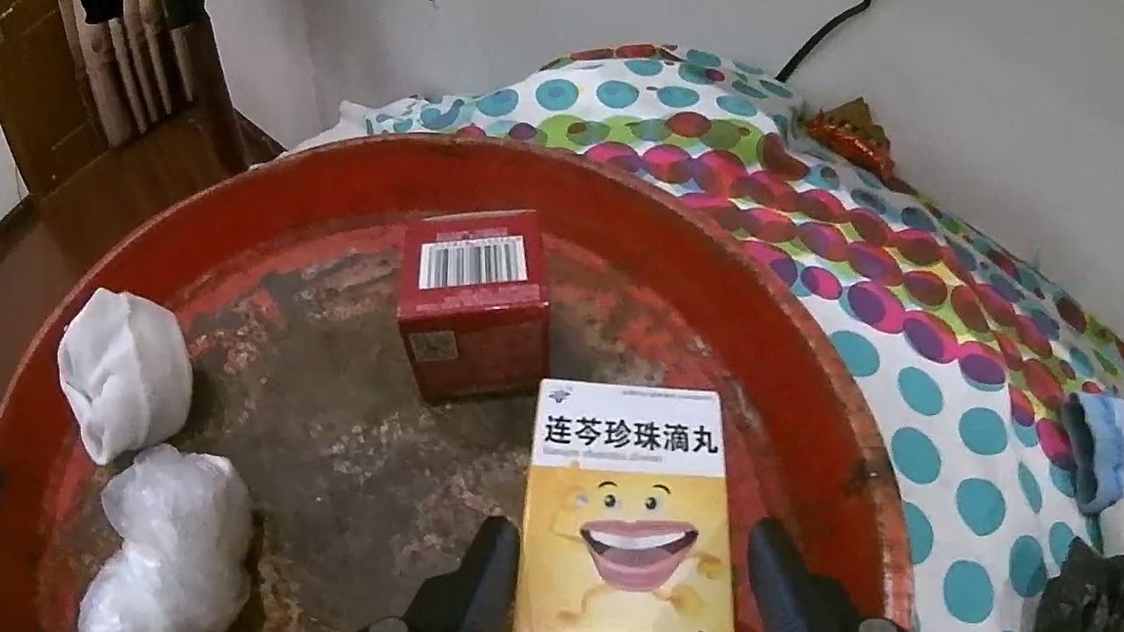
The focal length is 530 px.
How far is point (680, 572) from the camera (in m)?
0.120
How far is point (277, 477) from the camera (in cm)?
14.8
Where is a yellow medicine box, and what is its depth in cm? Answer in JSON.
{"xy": [628, 546], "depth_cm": 12.2}
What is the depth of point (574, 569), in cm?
11.8
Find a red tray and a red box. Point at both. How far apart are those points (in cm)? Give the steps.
Red tray: at (824, 394), depth ≈ 15.2 cm
Red box: at (476, 307), depth ≈ 14.2 cm
Gap in the image plane ≈ 10.3 cm
Depth gap = 15.2 − 14.2 = 1.0 cm
Straight-line distance = √(gap in the image plane² + depth gap²) = √(10.3² + 1.0²) = 10.3 cm
